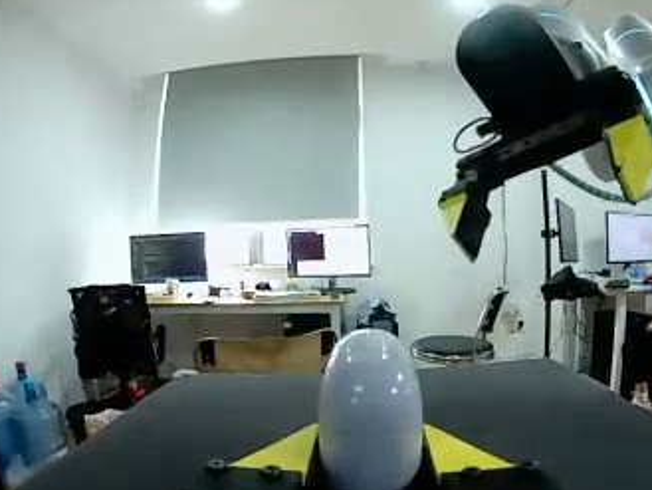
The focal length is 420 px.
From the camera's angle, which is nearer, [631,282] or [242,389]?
[242,389]

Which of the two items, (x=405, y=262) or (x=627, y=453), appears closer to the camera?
(x=627, y=453)

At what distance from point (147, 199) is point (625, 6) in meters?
3.604

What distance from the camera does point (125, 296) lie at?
6.435ft

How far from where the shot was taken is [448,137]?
2894 mm

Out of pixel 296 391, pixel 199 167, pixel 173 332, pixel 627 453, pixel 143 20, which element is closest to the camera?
pixel 627 453

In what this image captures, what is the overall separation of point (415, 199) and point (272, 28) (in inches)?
61.30

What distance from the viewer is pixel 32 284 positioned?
2011 mm

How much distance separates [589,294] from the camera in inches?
77.46

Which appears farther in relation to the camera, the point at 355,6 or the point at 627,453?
the point at 355,6

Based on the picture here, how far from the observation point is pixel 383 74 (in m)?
2.959

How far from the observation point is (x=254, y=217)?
2.953 meters

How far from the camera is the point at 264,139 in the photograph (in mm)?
2982

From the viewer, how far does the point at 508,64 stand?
9.05 inches

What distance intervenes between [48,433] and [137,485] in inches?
62.11

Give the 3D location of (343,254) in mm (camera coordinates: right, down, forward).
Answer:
(115, 64, 2714)

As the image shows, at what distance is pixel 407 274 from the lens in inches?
112.34

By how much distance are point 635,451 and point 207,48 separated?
3.174 m

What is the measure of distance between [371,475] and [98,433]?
47.7cm

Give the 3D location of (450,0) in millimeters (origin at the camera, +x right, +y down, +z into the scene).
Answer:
(713, -1501, 2150)

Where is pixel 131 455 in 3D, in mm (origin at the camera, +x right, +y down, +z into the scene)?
(-212, 216, 368)

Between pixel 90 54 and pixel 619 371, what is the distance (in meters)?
4.030

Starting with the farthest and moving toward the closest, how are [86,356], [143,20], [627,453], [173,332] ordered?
1. [173,332]
2. [143,20]
3. [86,356]
4. [627,453]
